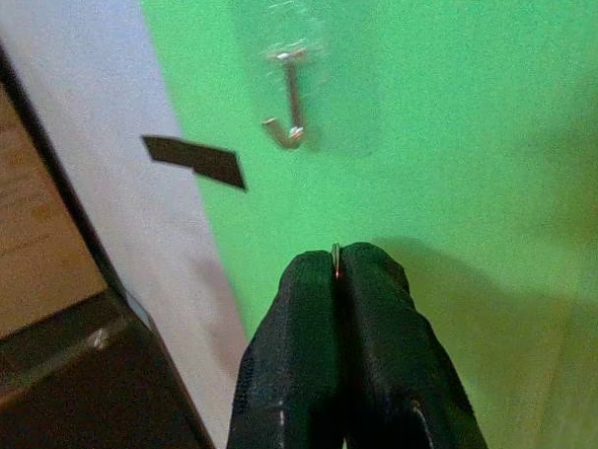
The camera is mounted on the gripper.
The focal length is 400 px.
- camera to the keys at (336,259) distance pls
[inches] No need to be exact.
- 4 in
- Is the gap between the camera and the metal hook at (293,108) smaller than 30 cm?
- yes
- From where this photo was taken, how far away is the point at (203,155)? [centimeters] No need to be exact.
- 19 cm
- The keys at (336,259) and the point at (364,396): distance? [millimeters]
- 44 mm
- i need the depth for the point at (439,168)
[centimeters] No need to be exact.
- 9 cm
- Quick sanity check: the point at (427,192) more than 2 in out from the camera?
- yes
